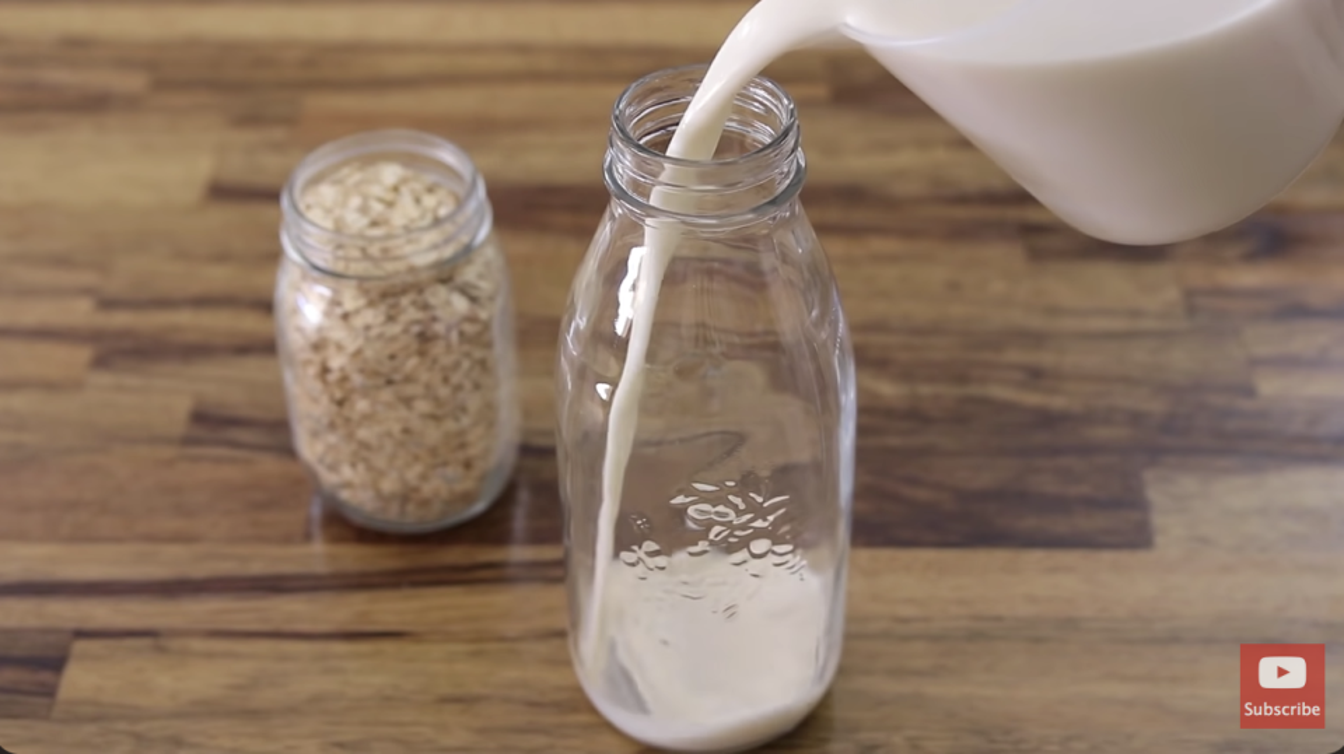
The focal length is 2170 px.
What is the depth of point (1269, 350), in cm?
80.9
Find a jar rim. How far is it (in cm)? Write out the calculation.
Position in the image: (389, 148)
Endpoints: (280, 192), (483, 178)
Size in pixels = √((483 - 280)² + (192 - 178)²) = 203 px
Real size ≈ 7.0 cm
Depth = focal length × real size / size in pixels = 2170 × 7.0 / 203 = 74.8 cm
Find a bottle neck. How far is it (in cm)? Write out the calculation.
Position in the image: (716, 181)
Endpoints: (608, 147), (804, 161)
Size in pixels = √((804 - 608)² + (161 - 147)²) = 196 px
Real size ≈ 5.5 cm
Depth = focal length × real size / size in pixels = 2170 × 5.5 / 196 = 60.9 cm
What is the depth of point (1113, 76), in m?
0.55
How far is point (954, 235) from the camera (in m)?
0.86
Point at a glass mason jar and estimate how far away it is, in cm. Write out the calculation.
Position in the image: (398, 330)
Endpoints: (375, 132), (417, 532)
Size in pixels = √((417 - 375)² + (532 - 132)²) = 402 px
Real size ≈ 13.4 cm
Depth = focal length × real size / size in pixels = 2170 × 13.4 / 402 = 72.3 cm
